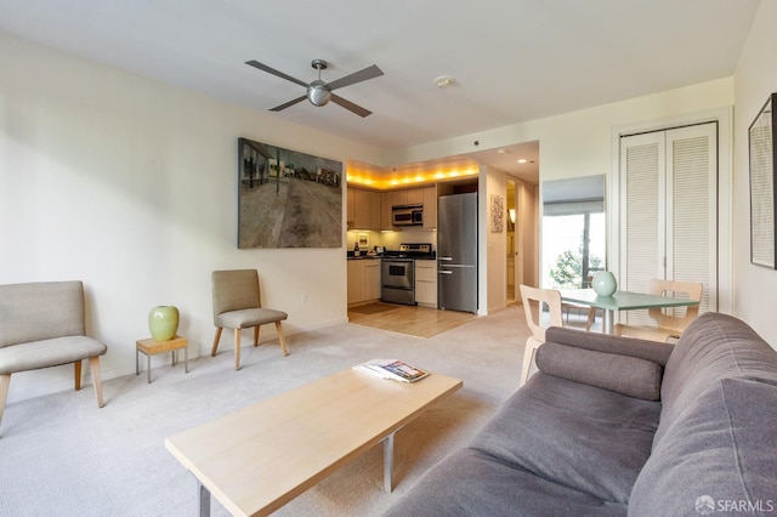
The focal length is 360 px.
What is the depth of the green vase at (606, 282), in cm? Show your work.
Endpoints: (604, 270), (604, 297)
Actual size ≈ 19.9 cm
Size in pixels = 297 − 270 = 27 px
Depth = focal length × actual size ÷ size in pixels = 360 × 19.9 ÷ 27 = 265.3 cm
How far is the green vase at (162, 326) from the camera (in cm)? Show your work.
Endpoints: (163, 305), (163, 341)
Actual size ≈ 30.2 cm
Size in pixels = 341 − 305 = 36 px
Depth = focal length × actual size ÷ size in pixels = 360 × 30.2 ÷ 36 = 302.0 cm
